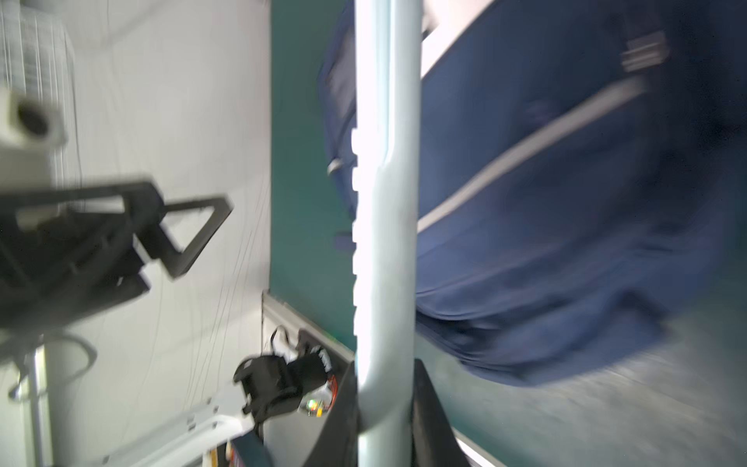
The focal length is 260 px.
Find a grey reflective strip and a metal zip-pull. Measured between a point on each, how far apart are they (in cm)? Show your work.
Grey reflective strip: at (626, 90), depth ≈ 14.0 cm
Metal zip-pull: at (647, 52), depth ≈ 13.7 cm
Difference in the image plane ≈ 1.9 cm
Depth difference = 14.0 − 13.7 = 0.3 cm
Total distance = √(difference in the image plane² + depth difference²) = √(1.9² + 0.3²) = 1.9 cm
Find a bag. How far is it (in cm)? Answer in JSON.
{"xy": [582, 143], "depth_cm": 15.2}
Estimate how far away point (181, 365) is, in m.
0.666
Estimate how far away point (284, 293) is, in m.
0.649
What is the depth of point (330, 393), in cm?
49.4
